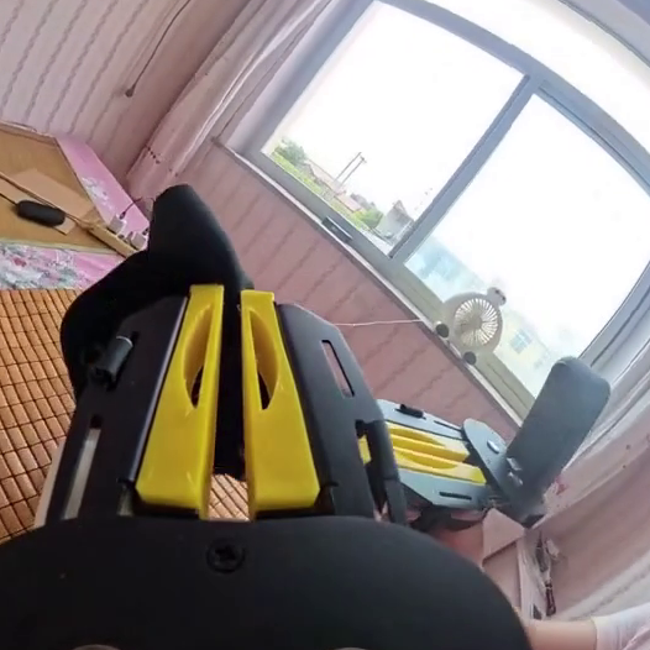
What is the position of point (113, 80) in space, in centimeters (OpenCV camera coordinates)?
(-96.4, -117.7, 118.5)

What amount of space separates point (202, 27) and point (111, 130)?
0.737 meters

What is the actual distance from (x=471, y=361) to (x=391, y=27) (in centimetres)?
179.4

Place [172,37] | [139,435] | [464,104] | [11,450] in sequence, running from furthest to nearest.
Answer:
[464,104], [172,37], [11,450], [139,435]

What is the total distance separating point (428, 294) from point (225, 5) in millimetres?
1780

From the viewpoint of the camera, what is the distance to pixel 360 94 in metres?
1.633

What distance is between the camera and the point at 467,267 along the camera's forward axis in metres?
1.608

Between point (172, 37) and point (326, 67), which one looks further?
point (326, 67)

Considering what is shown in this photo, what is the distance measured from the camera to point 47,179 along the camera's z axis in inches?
34.57

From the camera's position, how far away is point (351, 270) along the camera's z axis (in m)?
1.564

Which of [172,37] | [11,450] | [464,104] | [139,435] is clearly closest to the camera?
[139,435]

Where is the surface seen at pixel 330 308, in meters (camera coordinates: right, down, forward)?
(0.027, -0.075, 1.607)

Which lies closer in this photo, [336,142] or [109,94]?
[109,94]

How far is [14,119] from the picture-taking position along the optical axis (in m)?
0.931

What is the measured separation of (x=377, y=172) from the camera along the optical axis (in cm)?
167.6

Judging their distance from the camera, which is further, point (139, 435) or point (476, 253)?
point (476, 253)

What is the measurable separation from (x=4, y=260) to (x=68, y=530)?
87.6cm

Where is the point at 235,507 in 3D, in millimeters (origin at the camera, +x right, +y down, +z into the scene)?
(-158, 364, 627)

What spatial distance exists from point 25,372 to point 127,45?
1572 mm

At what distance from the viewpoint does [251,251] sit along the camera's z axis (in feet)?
5.507

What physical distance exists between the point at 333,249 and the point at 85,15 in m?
1.544

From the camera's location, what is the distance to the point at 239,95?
1.499 meters

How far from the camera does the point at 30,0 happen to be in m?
0.599
